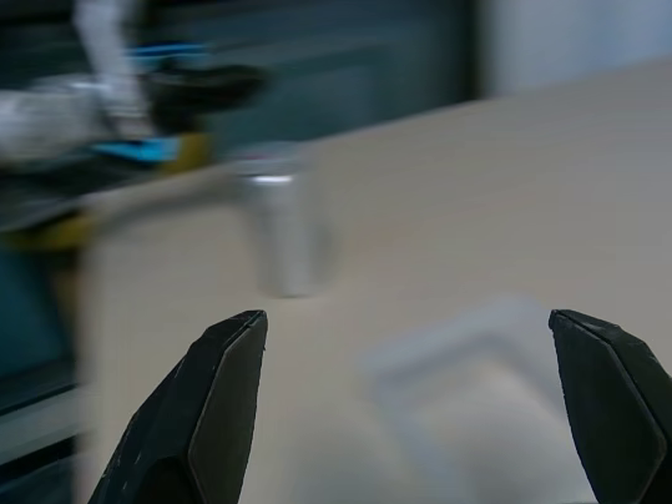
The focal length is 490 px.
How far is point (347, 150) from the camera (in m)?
0.769
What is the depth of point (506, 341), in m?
0.317
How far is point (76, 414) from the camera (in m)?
1.314
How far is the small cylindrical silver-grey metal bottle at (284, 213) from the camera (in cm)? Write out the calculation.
Physical span ≈ 12.2 cm
Opposite edges: (268, 143), (303, 295)
Apparent span = √((303 - 268)² + (295 - 143)²) = 156 px
Distance from the camera = focal length · physical span / apparent span = 490 · 12.2 / 156 = 38.3 cm
